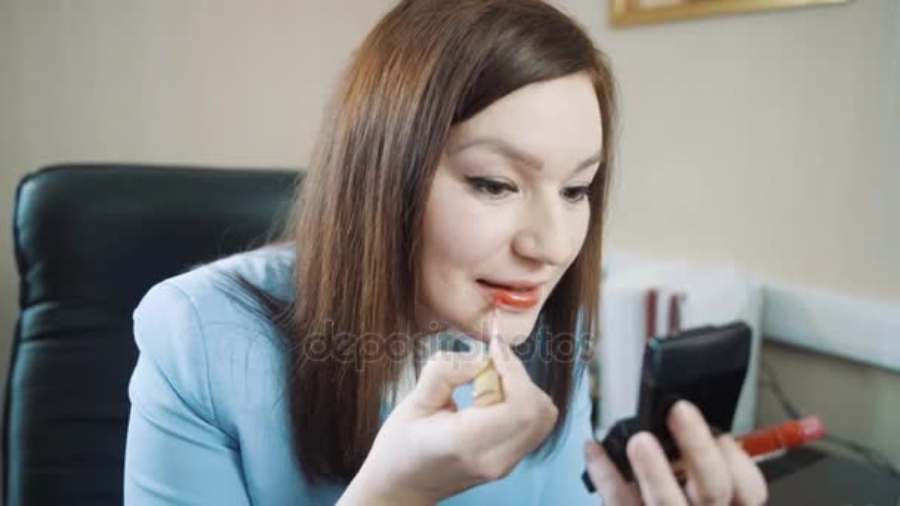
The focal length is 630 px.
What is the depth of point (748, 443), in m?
0.344
